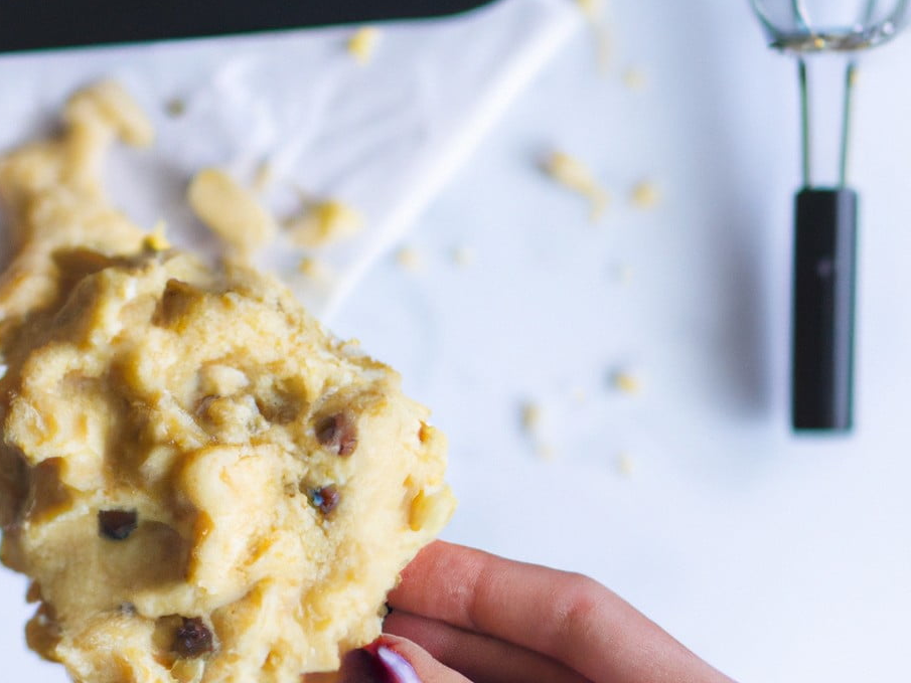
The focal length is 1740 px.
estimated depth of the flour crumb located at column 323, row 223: 438 millimetres.
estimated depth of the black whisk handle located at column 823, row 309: 437 millimetres.
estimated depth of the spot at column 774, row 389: 455 millimetres.
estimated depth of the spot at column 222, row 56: 438 millimetres.
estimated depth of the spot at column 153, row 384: 330 millimetres.
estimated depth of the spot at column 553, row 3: 441 millimetres.
